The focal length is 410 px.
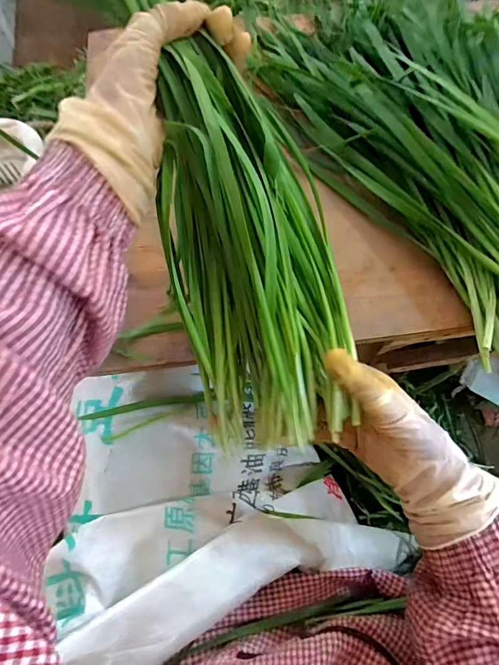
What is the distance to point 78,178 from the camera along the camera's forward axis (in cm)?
22.7

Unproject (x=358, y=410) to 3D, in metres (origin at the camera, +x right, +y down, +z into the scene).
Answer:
(0.074, 0.053, 0.279)

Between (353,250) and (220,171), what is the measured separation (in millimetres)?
186

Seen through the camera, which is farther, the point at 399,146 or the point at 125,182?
the point at 399,146

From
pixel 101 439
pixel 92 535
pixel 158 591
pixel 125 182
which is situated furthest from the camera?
pixel 101 439

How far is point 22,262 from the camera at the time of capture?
0.684ft

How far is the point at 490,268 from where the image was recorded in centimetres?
34.3

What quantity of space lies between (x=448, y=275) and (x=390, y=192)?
97 millimetres

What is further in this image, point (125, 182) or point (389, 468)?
point (389, 468)

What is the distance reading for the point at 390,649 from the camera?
317 mm

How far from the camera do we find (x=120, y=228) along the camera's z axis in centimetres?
24.7

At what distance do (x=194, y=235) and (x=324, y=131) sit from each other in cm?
22.4

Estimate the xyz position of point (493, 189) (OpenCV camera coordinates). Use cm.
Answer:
(20.9, -12.3, 35.2)

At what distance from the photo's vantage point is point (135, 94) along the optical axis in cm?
24.4

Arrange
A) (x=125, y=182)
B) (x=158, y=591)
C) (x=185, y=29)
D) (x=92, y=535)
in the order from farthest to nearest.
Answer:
(x=92, y=535)
(x=158, y=591)
(x=185, y=29)
(x=125, y=182)

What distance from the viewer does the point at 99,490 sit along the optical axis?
0.383 metres

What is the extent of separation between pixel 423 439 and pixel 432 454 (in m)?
0.011

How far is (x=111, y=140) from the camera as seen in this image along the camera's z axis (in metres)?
0.234

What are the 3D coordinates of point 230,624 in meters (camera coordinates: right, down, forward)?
(-0.016, 0.245, 0.344)

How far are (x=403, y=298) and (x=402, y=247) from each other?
54 millimetres

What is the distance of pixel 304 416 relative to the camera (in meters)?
0.268

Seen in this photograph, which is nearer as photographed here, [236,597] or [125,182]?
[125,182]

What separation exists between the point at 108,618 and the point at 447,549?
0.820 ft
